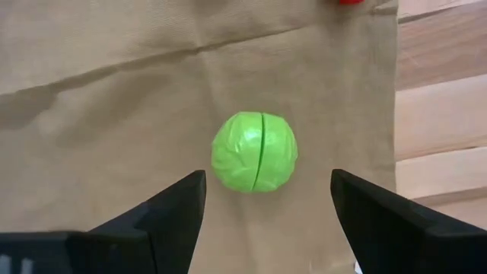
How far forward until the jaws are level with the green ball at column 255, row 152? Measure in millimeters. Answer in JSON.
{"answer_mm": 22}
